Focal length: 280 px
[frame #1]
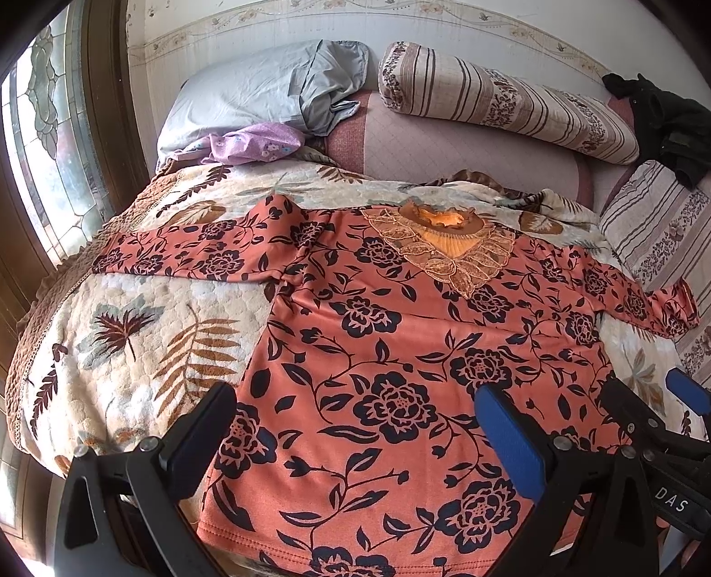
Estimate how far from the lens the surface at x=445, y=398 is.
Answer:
approximately 24.7 cm
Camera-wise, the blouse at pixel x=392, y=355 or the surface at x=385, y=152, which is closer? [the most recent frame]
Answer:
the blouse at pixel x=392, y=355
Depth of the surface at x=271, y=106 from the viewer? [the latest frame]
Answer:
approximately 58.6 cm
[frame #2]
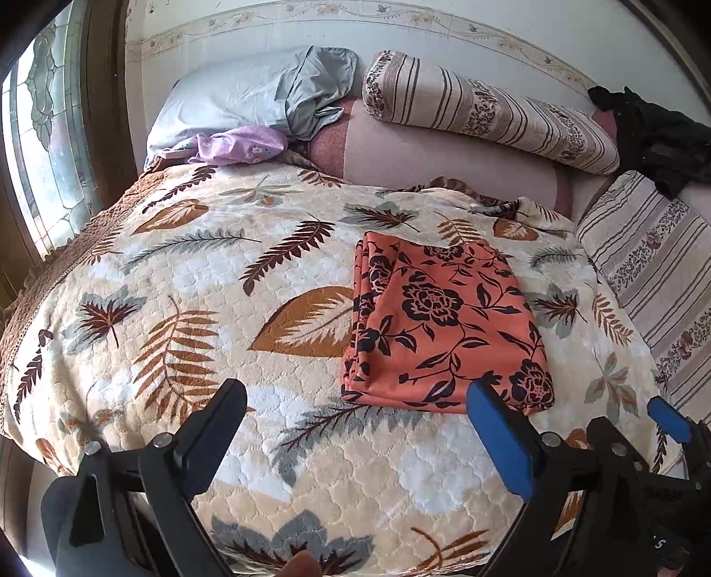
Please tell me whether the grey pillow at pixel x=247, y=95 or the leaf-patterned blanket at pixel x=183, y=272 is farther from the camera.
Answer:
the grey pillow
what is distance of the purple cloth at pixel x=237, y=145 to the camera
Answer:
approximately 55.8 cm
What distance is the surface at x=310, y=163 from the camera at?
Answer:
approximately 66.1 cm
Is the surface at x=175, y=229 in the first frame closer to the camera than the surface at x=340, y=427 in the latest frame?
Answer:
no
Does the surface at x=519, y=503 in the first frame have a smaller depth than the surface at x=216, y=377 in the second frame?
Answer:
yes
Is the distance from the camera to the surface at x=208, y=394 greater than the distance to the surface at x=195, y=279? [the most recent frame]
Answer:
no
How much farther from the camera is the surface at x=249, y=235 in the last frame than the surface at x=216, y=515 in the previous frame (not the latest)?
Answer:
29.6 cm
